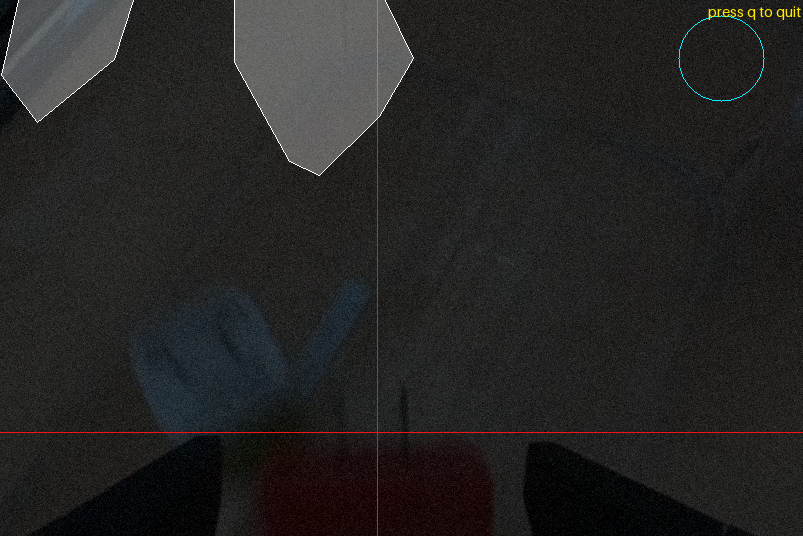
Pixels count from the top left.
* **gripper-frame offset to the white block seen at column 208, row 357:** 3.5 cm to the left, then 0.0 cm up, then 5.2 cm forward
